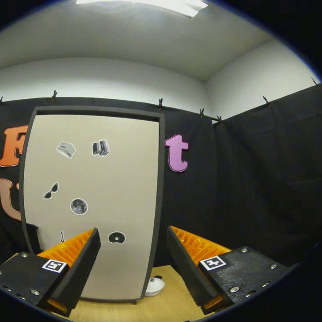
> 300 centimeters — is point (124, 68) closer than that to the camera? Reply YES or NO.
YES
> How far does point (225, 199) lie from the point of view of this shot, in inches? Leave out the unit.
42.7
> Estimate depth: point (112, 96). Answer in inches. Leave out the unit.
56.1
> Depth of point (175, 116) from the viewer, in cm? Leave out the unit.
121.6
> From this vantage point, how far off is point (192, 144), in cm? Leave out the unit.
121.1
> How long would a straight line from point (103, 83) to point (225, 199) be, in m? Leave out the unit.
1.897
